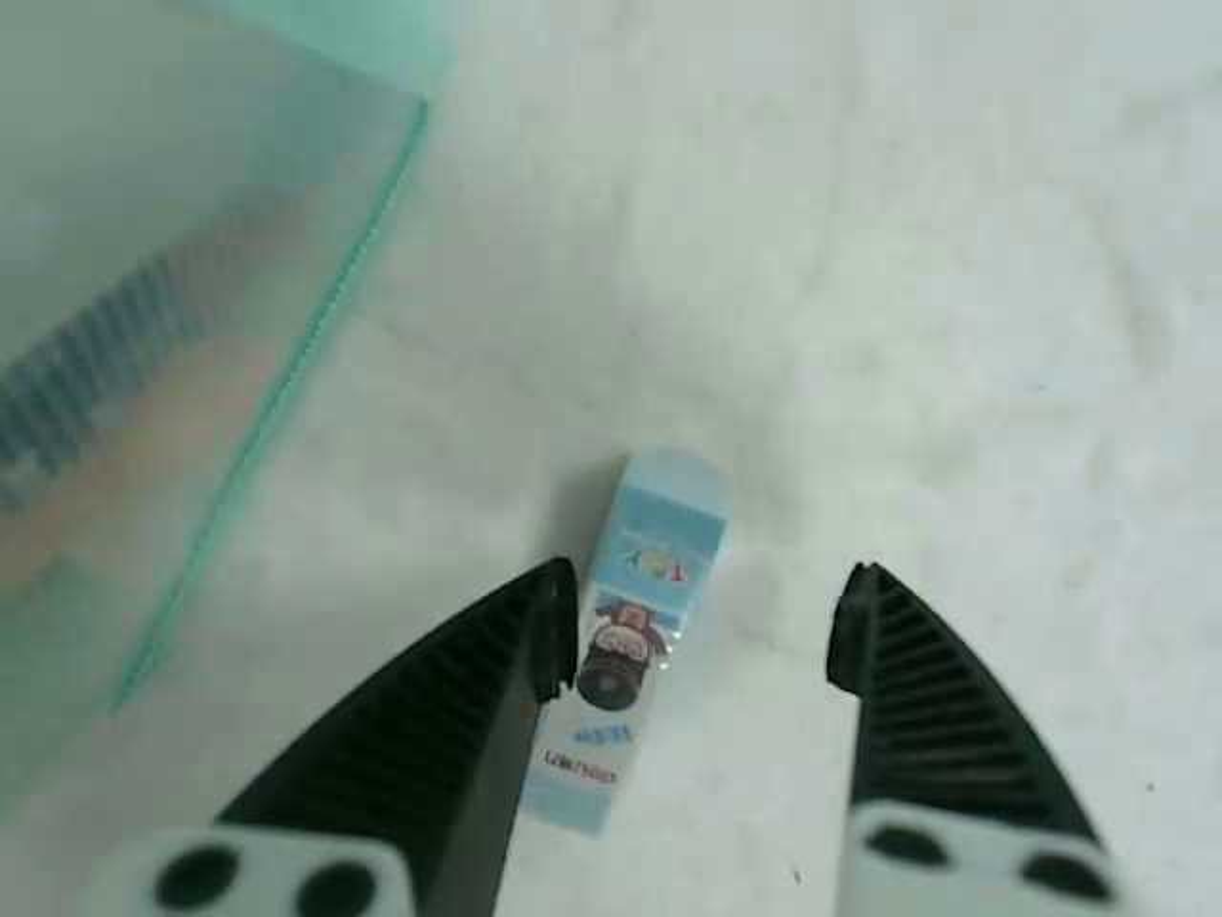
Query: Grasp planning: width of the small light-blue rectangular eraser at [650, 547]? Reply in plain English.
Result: Maybe 1.5 centimetres.
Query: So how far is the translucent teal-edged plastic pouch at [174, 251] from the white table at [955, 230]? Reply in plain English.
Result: 12.5 centimetres or so.
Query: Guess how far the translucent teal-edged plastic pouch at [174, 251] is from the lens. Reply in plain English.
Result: It's about 14.0 centimetres away.
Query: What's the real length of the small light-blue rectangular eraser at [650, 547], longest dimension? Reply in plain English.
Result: close to 6.6 centimetres
